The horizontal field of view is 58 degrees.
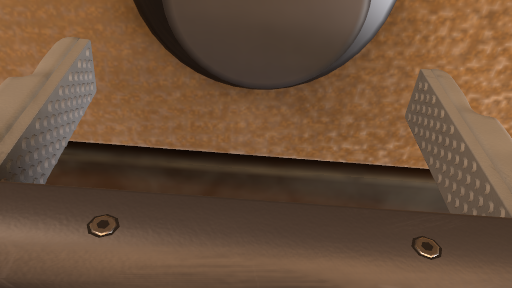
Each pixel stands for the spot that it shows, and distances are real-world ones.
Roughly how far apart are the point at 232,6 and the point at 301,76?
1.35 inches

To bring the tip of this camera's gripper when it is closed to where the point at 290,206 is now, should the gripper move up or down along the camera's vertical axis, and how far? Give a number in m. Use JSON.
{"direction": "down", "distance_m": 0.033}

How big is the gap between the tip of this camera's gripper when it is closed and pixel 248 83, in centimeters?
0.4

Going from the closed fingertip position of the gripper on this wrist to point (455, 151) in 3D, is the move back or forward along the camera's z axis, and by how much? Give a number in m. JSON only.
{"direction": "back", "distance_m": 0.033}

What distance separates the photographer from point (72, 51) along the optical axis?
0.14 meters

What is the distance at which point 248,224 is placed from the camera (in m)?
0.07

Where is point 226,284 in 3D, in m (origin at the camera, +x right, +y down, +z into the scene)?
(-0.004, 0.019, 0.064)

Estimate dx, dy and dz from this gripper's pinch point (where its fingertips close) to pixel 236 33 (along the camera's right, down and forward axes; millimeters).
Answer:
(-6, -14, -8)

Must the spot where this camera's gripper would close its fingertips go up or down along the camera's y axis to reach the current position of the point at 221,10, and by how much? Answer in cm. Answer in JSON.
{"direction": "up", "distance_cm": 2.0}

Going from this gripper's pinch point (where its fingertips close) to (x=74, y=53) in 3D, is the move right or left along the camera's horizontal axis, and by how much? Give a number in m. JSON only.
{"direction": "left", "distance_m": 0.056}

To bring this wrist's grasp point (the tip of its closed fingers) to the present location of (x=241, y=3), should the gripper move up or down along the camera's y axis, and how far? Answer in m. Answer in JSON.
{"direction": "up", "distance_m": 0.022}

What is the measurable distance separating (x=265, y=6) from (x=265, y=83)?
28 millimetres

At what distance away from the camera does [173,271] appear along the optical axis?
0.07m

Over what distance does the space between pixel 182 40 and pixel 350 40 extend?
0.185 ft

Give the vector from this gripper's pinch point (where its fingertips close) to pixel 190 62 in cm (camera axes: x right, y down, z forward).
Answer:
(-2.8, -1.2, 3.7)

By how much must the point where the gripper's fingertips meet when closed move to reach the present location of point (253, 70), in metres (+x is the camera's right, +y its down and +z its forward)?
(-0.001, -0.003, 0.000)

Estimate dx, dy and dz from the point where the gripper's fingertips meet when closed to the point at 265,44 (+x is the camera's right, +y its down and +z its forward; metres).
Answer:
(0.003, -0.011, -0.006)

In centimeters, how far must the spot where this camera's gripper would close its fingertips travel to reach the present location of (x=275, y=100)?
6.2

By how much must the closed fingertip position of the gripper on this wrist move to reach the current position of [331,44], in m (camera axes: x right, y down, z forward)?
(0.025, -0.011, -0.006)

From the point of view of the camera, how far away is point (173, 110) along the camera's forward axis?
22.7 cm
